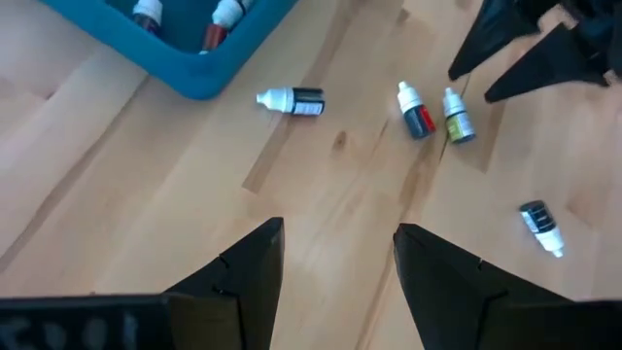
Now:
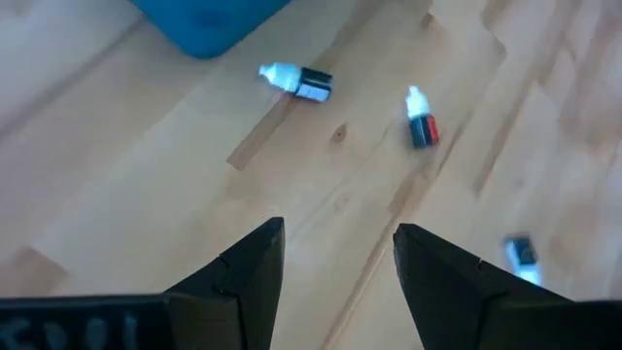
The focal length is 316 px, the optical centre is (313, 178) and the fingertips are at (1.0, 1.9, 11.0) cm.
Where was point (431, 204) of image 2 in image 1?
[441, 188]
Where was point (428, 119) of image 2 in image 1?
[420, 109]
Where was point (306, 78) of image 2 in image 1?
[299, 96]
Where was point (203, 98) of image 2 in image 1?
[211, 134]
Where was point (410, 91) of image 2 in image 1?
[399, 87]
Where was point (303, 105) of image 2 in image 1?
[302, 121]
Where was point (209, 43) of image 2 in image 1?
[206, 86]
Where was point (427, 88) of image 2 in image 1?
[413, 81]
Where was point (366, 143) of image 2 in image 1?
[367, 144]
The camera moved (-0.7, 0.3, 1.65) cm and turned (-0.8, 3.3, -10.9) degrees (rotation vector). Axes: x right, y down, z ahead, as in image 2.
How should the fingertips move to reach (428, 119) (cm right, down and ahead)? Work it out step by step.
Match in image 1: (420, 109)
Lens distortion: small
With the camera's turn undone = (420, 109) rotated by (0.8, -3.3, 10.9) degrees = (412, 125)
Shift in x = 412 - 428 = -16 px
Pixels from centre = 412 - 313 = 99 px
Depth = (focal length · move right - pixels from centre · move ahead) / shift = (316 · (-0.7) - 99 · 1.65) / (-16) = (-221.2 - 163.35) / (-16) = -384.55 / (-16) = 24.0 cm
Right of the camera = (x - centre x) · depth / focal length = (428 - 313) · 24.0 / 316 = 8.7 cm
Down from the camera = (y - centre y) · depth / focal length = (119 - 178) · 24.0 / 316 = -4.5 cm
Offset = (right, down, depth) - fingertips = (8.7, -4.5, 24.0) - (1.0, 1.9, 11.0) = (7.7, -6.4, 13.0) cm
Between the fingers? no
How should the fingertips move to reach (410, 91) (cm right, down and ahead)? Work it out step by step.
Match in image 1: (399, 87)
Lens distortion: small
With the camera's turn undone = (399, 87) rotated by (0.8, -3.3, 10.9) degrees = (396, 100)
Shift in x = 396 - 410 = -14 px
Pixels from centre = 396 - 313 = 83 px
Depth = (focal length · move right - pixels from centre · move ahead) / shift = (316 · (-0.7) - 83 · 1.65) / (-14) = (-221.2 - 136.95) / (-14) = -358.15 / (-14) = 25.6 cm
Right of the camera = (x - centre x) · depth / focal length = (410 - 313) · 25.6 / 316 = 7.9 cm
Down from the camera = (y - centre y) · depth / focal length = (91 - 178) · 25.6 / 316 = -7.0 cm
Offset = (right, down, depth) - fingertips = (7.9, -7.0, 25.6) - (1.0, 1.9, 11.0) = (6.9, -8.9, 14.6) cm
Between the fingers? no
